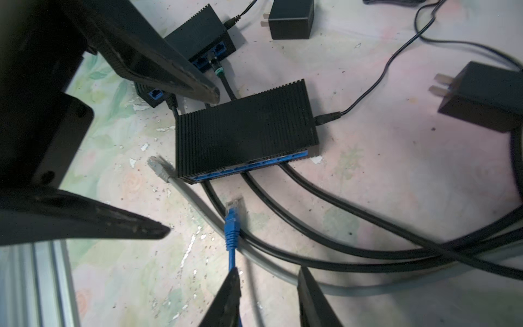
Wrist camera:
Prompt: fingers -> the plug seen at (482, 96): lateral, vertical, depth in centimeters? A rough figure will do. Format: JSON Use signs: + is right and down and forward.
Response: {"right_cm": 17, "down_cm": -7, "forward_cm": 9}

